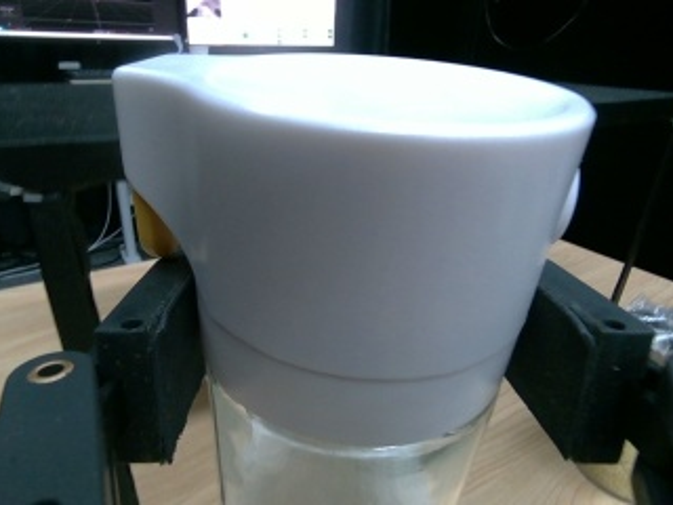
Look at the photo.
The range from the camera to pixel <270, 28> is 1789 mm.
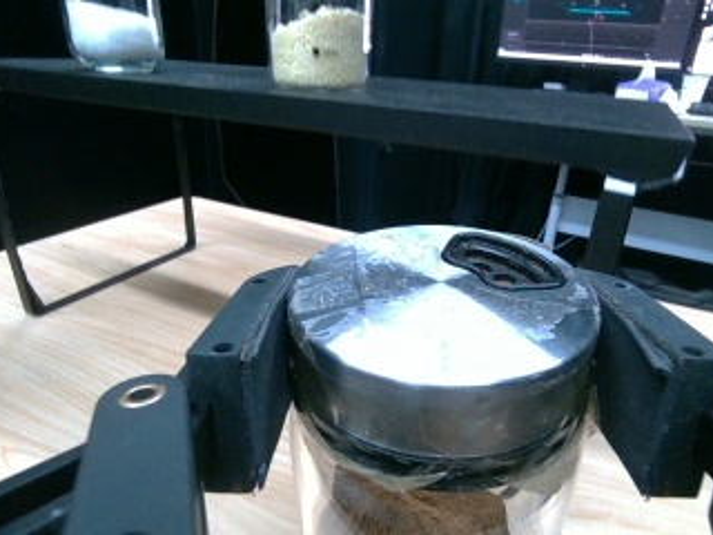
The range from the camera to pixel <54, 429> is 335 mm.
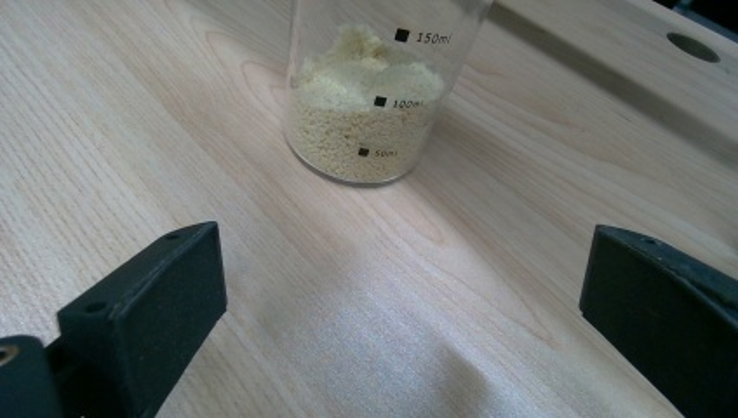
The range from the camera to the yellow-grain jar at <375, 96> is 115 mm.
